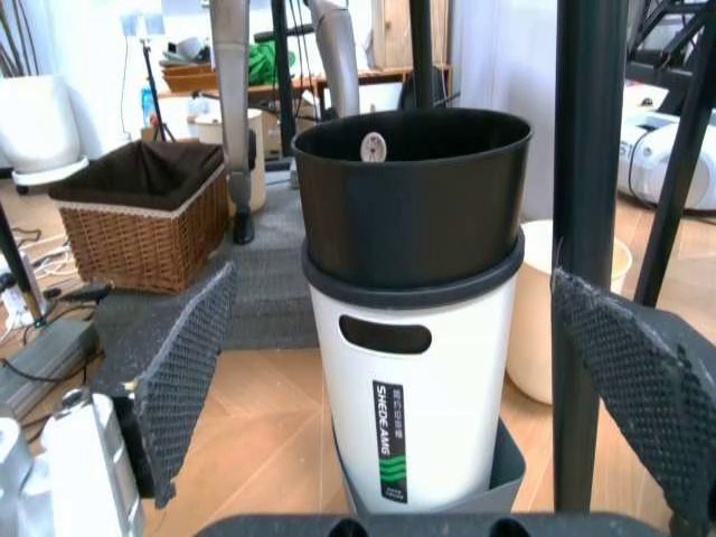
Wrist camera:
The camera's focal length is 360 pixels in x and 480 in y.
[INFO] point x=172, y=218 depth estimate: 0.9 m
[INFO] nearer to lens (the wicker basket seen at x=140, y=218 / point x=99, y=148): The wicker basket seen at x=140, y=218
[INFO] point x=204, y=24 distance to camera: 2.3 m
[INFO] est. distance the wicker basket seen at x=140, y=218 to point x=548, y=63: 1.0 m
